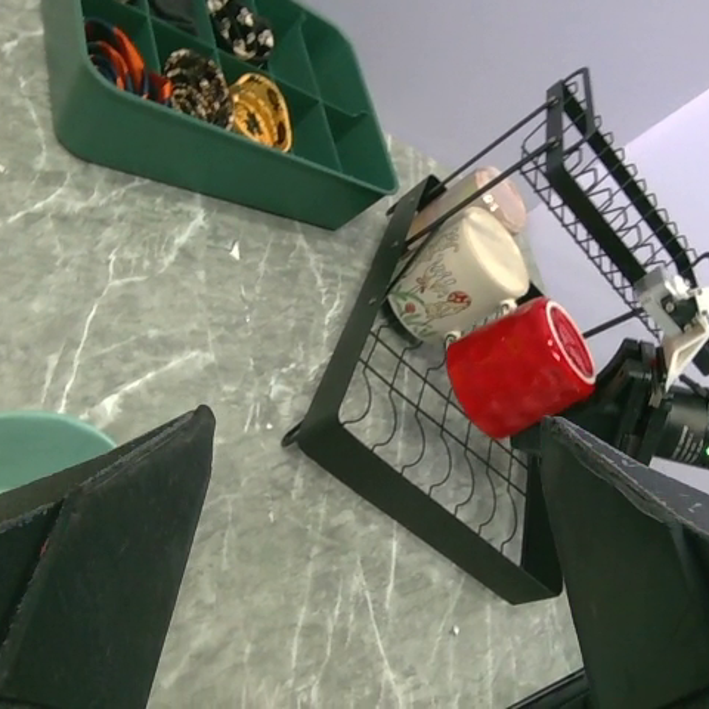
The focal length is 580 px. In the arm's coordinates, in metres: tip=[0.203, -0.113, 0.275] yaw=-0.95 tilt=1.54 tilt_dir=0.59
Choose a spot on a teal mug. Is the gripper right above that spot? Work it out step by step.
Teal mug: at (5, 451)
Spot straight below the gripper: (36, 606)
Gap right in the image ~ -0.049 m
Gap up in the image ~ 0.059 m
Image right, in the arm's axes = (cos(yaw), sin(yaw)) = (cos(-0.95), sin(-0.95)) = (0.582, -0.813)
Image up, in the arm's axes = (-sin(yaw), cos(yaw)) = (0.813, 0.582)
Move = gap right * image right + gap up * image up = -0.049 * (0.582, -0.813) + 0.059 * (0.813, 0.582) = (0.019, 0.074) m
Target = tip + move = (0.203, -0.113) + (0.019, 0.074) = (0.222, -0.039) m
Distance to move = sqrt(0.019**2 + 0.074**2) = 0.076 m
Lined up (within 0.02 m)? 0.076 >= 0.02, so no
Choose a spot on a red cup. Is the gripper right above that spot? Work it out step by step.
Red cup: at (523, 368)
Spot straight below the gripper: (36, 606)
Gap right in the image ~ 0.210 m
Gap up in the image ~ 0.170 m
Image right, in the arm's axes = (cos(yaw), sin(yaw)) = (cos(-0.95), sin(-0.95)) = (0.582, -0.813)
Image up, in the arm's axes = (-sin(yaw), cos(yaw)) = (0.813, 0.582)
Move = gap right * image right + gap up * image up = 0.210 * (0.582, -0.813) + 0.170 * (0.813, 0.582) = (0.260, -0.072) m
Target = tip + move = (0.203, -0.113) + (0.260, -0.072) = (0.463, -0.185) m
Distance to move = sqrt(0.260**2 + (-0.072)**2) = 0.270 m
Lined up (within 0.02 m)? 0.270 >= 0.02, so no
